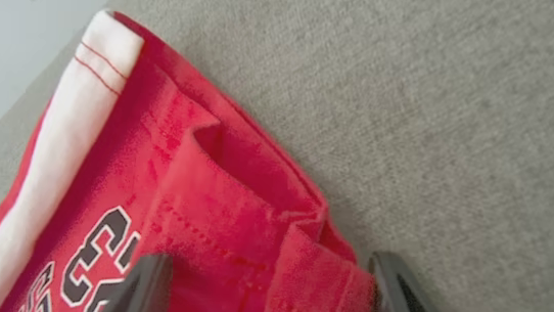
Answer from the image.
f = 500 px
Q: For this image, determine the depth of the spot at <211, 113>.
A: 140 mm from the camera.
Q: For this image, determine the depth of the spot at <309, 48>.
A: 136 mm from the camera.
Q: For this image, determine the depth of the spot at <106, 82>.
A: 163 mm from the camera.
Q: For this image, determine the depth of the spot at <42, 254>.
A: 172 mm from the camera.
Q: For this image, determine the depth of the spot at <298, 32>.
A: 143 mm from the camera.
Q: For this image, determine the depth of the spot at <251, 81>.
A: 150 mm from the camera.
